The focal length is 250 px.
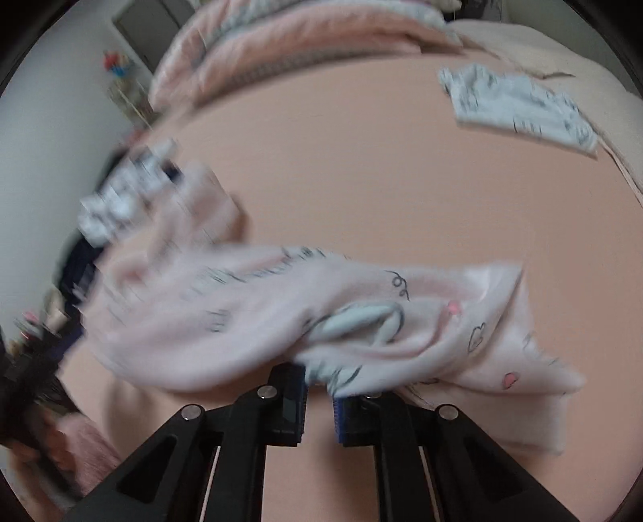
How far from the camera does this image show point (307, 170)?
236 millimetres

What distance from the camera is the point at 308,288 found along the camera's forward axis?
0.113m

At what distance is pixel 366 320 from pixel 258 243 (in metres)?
0.140

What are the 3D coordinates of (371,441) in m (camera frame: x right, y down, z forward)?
(0.016, 0.052, 0.067)

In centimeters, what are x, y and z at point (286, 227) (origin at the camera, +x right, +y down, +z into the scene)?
(-3.1, -4.4, 20.5)

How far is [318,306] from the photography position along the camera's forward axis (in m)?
0.105

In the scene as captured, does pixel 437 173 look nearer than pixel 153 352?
No

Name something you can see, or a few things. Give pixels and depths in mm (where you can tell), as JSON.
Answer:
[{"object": "quilt", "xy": [289, 44]}, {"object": "patterned cloth", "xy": [519, 109]}, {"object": "white garment", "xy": [121, 193], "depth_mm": 352}, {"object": "pink garment", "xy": [281, 321], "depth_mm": 106}]

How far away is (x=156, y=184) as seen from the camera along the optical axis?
0.355 meters

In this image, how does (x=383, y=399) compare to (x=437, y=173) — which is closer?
(x=383, y=399)

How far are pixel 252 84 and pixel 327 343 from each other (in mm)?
773

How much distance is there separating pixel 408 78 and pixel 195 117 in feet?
2.084

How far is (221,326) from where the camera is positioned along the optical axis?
0.118 metres

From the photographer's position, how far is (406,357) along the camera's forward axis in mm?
94

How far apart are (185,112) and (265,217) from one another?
916 millimetres

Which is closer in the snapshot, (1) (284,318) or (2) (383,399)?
(2) (383,399)

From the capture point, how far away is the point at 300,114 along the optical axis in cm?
31.5

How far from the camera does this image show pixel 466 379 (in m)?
0.101
